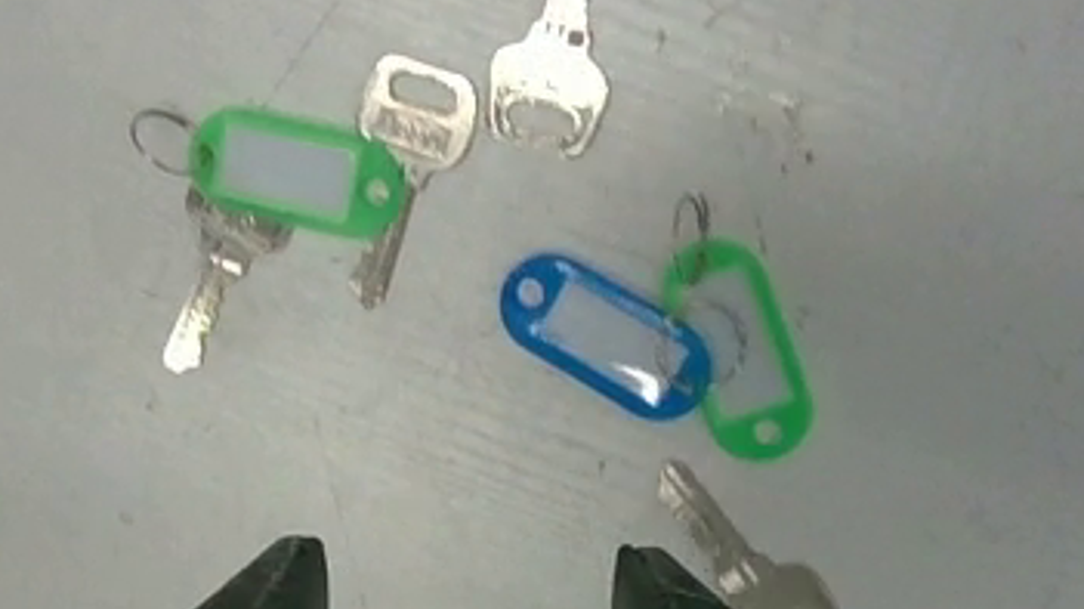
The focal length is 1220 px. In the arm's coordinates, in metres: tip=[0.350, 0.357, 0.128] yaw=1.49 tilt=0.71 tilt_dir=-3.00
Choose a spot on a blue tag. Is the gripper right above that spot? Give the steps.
Blue tag: at (591, 326)
Spot straight below the gripper: (577, 404)
Gap right in the image ≈ 0.003 m
Gap up in the image ≈ 0.018 m
Image right, in the arm's axes = (cos(yaw), sin(yaw)) = (cos(1.49), sin(1.49)) = (0.081, 0.997)
Image up, in the arm's axes = (-sin(yaw), cos(yaw)) = (-0.997, 0.081)
Move = gap right × image right + gap up × image up = 0.003 × (0.081, 0.997) + 0.018 × (-0.997, 0.081) = (-0.018, 0.004) m
New position = tip + move = (0.350, 0.357) + (-0.018, 0.004) = (0.332, 0.361) m
Length of the move = √((-0.018)² + 0.004²) = 0.018 m
Lined up (within 0.02 m)? 0.018 < 0.02, so yes
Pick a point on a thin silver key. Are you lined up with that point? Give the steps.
Thin silver key: at (767, 591)
Spot straight below the gripper: (577, 404)
Gap right in the image ≈ 0.042 m
Gap up in the image ≈ -0.040 m
Image right, in the arm's axes = (cos(yaw), sin(yaw)) = (cos(1.49), sin(1.49)) = (0.081, 0.997)
Image up, in the arm's axes = (-sin(yaw), cos(yaw)) = (-0.997, 0.081)
Move = gap right × image right + gap up × image up = 0.042 × (0.081, 0.997) + (-0.040) × (-0.997, 0.081) = (0.043, 0.039) m
New position = tip + move = (0.350, 0.357) + (0.043, 0.039) = (0.393, 0.396) m
Length of the move = √(0.043² + 0.039²) = 0.058 m
Lined up (within 0.02 m)? 0.058 ≥ 0.02, so no
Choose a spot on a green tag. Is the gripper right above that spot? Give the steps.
Green tag: at (316, 174)
Spot straight below the gripper: (577, 404)
Gap right in the image ≈ -0.057 m
Gap up in the image ≈ 0.050 m
Image right, in the arm's axes = (cos(yaw), sin(yaw)) = (cos(1.49), sin(1.49)) = (0.081, 0.997)
Image up, in the arm's axes = (-sin(yaw), cos(yaw)) = (-0.997, 0.081)
Move = gap right × image right + gap up × image up = -0.057 × (0.081, 0.997) + 0.050 × (-0.997, 0.081) = (-0.054, -0.053) m
New position = tip + move = (0.350, 0.357) + (-0.054, -0.053) = (0.296, 0.304) m
Length of the move = √((-0.054)² + (-0.053)²) = 0.076 m
Lined up (within 0.02 m)? 0.076 ≥ 0.02, so no
